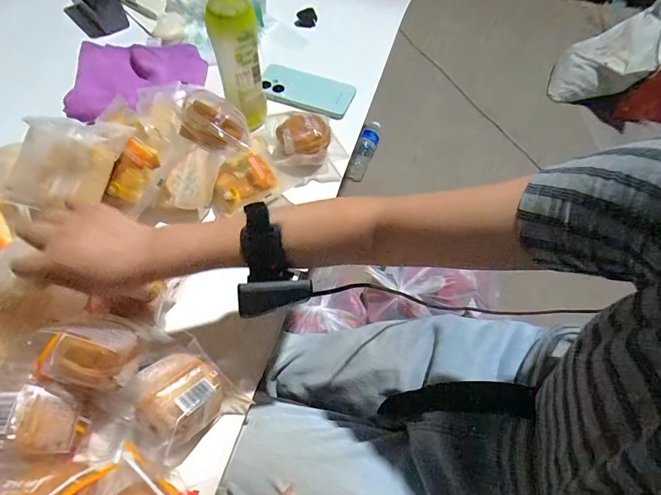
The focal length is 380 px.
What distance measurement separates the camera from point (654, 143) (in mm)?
215

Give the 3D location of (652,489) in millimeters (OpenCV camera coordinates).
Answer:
(173, 131, 205)

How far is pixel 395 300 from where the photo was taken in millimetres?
807

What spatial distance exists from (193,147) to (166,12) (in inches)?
16.41

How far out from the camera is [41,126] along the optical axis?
1.376 ft

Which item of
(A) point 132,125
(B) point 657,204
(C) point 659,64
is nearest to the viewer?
(B) point 657,204

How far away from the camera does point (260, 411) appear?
1.412ft

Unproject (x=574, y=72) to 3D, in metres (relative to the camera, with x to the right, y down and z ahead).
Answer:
(0.878, -0.630, 1.368)

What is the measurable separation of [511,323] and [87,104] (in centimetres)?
69.5

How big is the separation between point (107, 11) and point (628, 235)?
0.900 m

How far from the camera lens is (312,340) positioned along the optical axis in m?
0.614

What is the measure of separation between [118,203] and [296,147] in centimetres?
23.9

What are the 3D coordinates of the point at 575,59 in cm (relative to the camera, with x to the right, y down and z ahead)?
(87.8, -67.6, 136.6)

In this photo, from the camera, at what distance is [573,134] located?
1438mm

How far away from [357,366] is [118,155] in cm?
40.9

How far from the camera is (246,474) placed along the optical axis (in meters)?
0.388

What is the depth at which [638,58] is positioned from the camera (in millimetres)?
1313

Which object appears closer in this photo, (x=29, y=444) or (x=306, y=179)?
(x=29, y=444)

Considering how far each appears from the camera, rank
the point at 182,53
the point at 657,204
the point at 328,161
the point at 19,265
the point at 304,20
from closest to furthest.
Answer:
the point at 657,204 < the point at 19,265 < the point at 328,161 < the point at 182,53 < the point at 304,20

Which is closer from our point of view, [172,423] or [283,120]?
[172,423]

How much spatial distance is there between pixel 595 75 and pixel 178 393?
5.388ft

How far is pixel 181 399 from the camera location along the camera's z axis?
13.97 inches

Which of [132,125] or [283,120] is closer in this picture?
[132,125]
